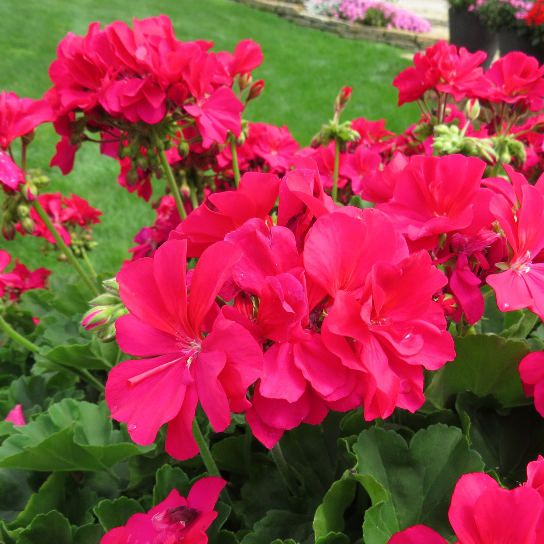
the pink geranium flower seen at (179, 347), width
(Unit: mm) A rough figure will do.

approximately 40 millimetres

The pink geranium flower seen at (179, 347) — how long is it? (Unit: mm) A rough figure will do.

approximately 61 millimetres

Let's figure out how wide the geranium flower cluster seen at (275, 316) is. (Unit: mm) A rough figure will do.

approximately 97 millimetres

Which has the larger distance to the camera, the pink geranium flower seen at (179, 347) or the green stem seen at (64, 246)?

the green stem

Estimate depth: the geranium flower cluster seen at (275, 316). (Unit: mm) A rough figure will do.

approximately 206 millimetres

